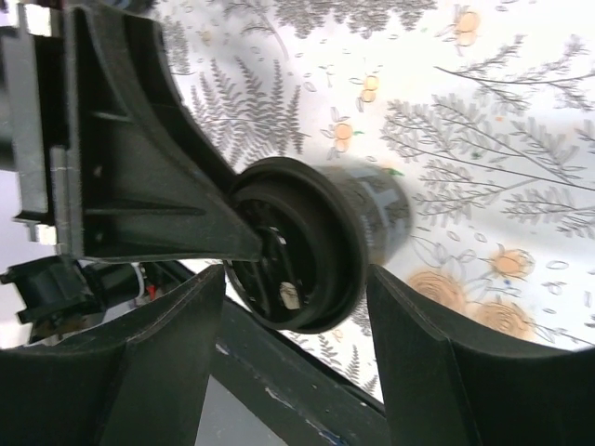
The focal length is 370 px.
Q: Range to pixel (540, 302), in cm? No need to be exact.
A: Looks like 20 cm.
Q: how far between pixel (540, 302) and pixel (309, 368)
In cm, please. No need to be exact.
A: I get 21 cm.
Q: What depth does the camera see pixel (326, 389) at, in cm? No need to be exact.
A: It's about 33 cm away.
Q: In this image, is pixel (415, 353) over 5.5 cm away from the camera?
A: Yes.
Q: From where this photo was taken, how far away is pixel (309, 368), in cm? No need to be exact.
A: Its depth is about 34 cm.
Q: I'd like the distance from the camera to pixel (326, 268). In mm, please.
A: Estimated at 154 mm.
